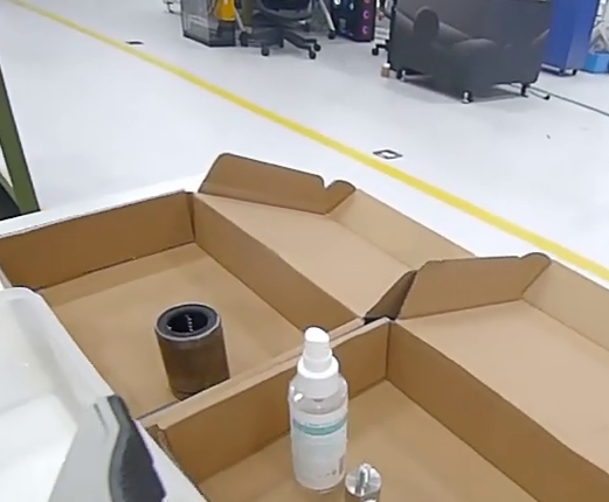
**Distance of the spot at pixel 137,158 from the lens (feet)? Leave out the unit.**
7.9

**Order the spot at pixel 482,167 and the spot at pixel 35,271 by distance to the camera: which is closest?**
spot at pixel 35,271

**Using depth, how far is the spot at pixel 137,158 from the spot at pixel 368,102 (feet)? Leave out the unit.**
4.3

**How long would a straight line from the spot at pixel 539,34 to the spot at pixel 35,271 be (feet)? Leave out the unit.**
10.8

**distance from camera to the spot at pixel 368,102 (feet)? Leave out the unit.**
10.4

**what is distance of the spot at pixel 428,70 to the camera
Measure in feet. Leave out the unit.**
11.1

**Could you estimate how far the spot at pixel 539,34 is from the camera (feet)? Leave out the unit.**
10.5

